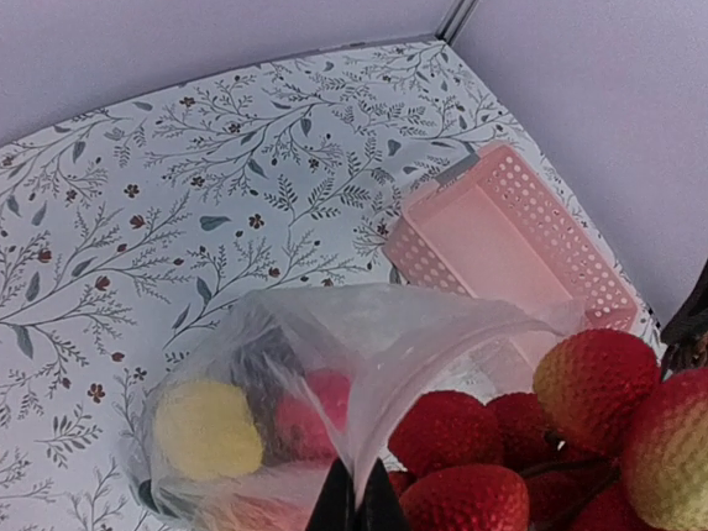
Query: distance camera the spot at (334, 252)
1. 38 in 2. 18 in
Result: 2
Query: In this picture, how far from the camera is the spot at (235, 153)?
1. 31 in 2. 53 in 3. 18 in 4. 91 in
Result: 3
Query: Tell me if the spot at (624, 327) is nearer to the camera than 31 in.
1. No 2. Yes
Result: 2
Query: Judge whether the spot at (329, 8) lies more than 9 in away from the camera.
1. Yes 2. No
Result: 1
